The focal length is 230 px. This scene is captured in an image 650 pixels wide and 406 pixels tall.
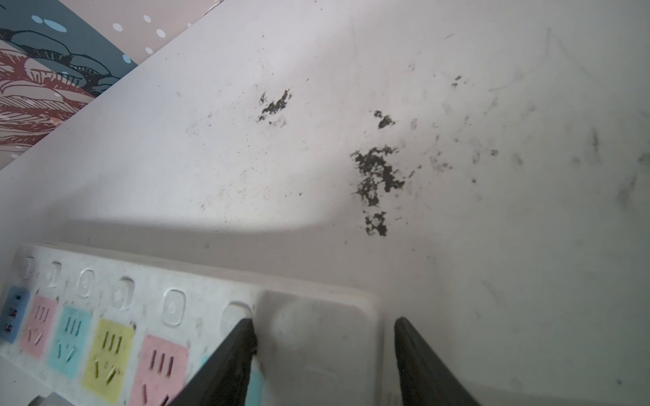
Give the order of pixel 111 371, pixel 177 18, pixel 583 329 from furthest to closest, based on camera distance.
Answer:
pixel 177 18
pixel 111 371
pixel 583 329

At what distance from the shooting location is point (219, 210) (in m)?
0.161

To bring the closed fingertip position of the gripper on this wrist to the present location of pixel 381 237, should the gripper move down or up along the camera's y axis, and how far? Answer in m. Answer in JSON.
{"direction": "up", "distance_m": 0.032}

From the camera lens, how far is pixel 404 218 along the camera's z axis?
115 mm

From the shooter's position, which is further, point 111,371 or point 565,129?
point 111,371

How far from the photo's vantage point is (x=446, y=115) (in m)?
0.119

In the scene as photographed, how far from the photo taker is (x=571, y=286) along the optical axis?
0.087 meters

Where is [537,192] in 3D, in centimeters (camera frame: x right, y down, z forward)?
(9.1, -0.3, 9.7)

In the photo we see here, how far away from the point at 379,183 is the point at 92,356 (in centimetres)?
18.7

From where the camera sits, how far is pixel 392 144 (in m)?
0.126

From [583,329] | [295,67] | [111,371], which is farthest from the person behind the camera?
[295,67]

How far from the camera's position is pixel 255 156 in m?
0.161

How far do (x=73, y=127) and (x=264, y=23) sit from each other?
0.278 m

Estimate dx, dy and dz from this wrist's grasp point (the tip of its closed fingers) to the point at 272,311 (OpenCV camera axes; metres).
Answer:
(-0.021, -0.006, 0.002)

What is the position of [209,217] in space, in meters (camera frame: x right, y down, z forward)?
(-0.082, 0.012, 0.163)

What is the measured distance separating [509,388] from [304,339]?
0.080 m

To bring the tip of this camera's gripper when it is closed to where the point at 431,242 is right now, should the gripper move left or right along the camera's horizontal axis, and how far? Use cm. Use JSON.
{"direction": "right", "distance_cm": 5.2}

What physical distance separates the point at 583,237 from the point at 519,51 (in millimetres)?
86

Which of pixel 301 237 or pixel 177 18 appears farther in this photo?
pixel 177 18

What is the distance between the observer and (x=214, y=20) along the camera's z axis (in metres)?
0.219

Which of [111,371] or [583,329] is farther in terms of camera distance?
[111,371]

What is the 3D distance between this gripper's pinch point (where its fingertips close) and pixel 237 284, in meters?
0.043

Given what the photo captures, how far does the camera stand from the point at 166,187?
0.189 m

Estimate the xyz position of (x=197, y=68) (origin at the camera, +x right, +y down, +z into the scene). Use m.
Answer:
(-0.117, -0.114, 0.211)

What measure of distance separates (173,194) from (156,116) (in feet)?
0.289

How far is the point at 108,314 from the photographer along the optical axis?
0.438 feet

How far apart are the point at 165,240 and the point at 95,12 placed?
259 millimetres
